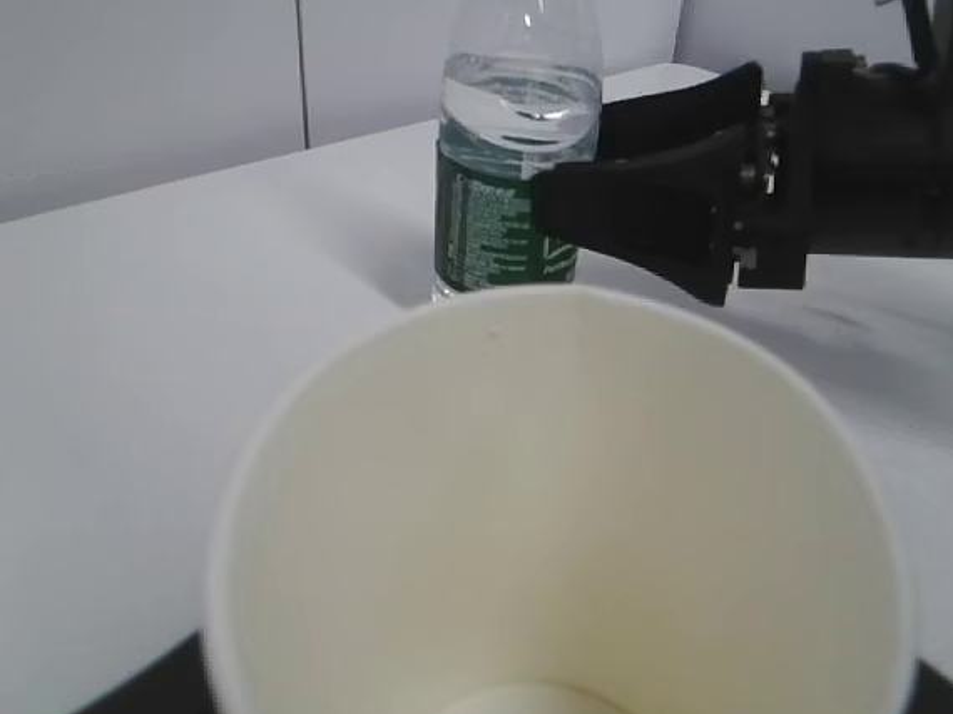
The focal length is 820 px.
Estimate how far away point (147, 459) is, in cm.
25.2
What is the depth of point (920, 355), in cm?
36.2
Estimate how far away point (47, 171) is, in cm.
38.6
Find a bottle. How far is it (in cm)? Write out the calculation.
Pixel: (522, 82)
Endpoints: (438, 140), (595, 145)
Apparent size = sqrt((595 - 438)^2 + (145 - 140)^2) = 157 px
Actual size ≈ 5.4 cm
Distance = focal length * actual size / apparent size = 820 * 5.4 / 157 = 28.2 cm
